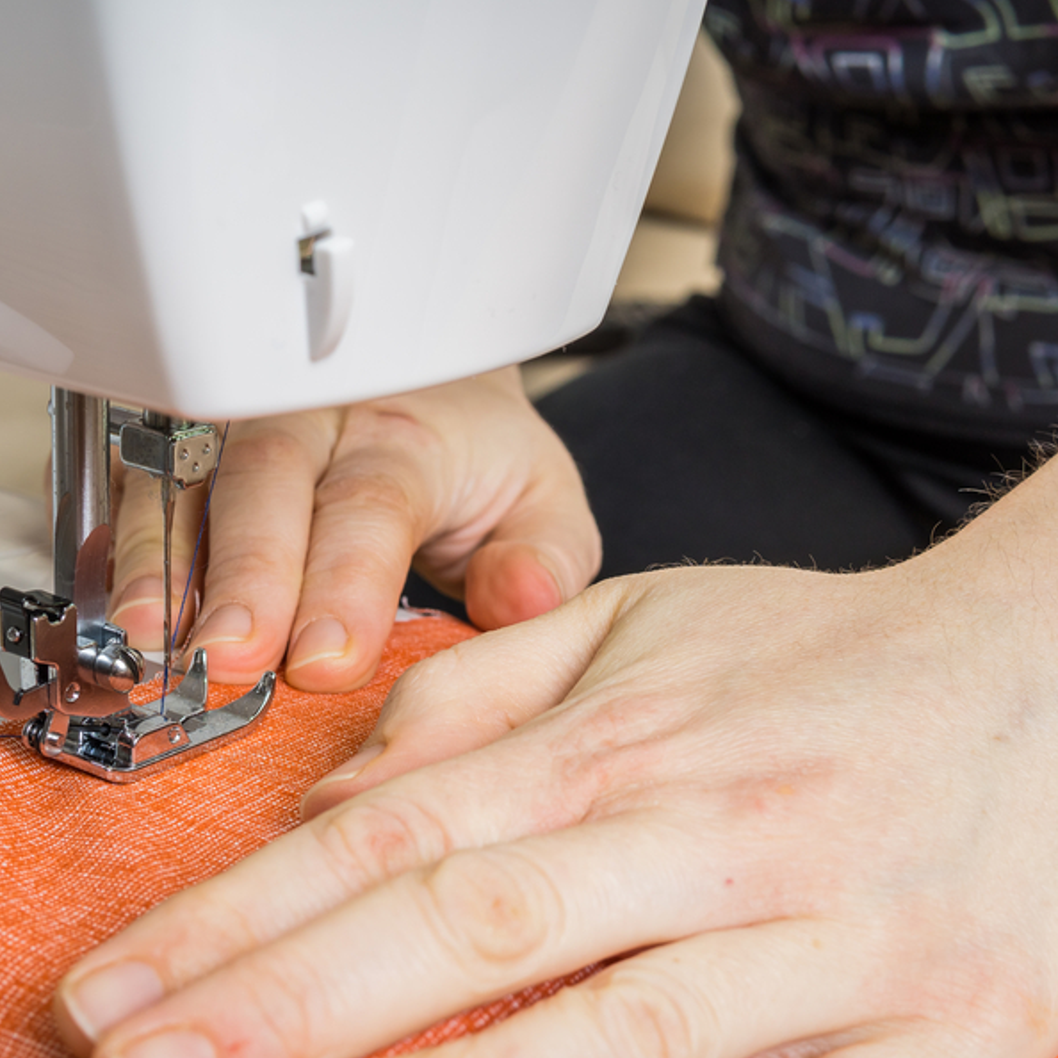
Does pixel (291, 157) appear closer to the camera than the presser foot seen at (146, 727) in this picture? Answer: yes
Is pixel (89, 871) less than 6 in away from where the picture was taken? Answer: no
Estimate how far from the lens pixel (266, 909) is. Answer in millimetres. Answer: around 228 mm
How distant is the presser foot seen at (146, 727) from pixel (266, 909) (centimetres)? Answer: around 5.8 cm
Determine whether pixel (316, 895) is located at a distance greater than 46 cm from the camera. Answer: no
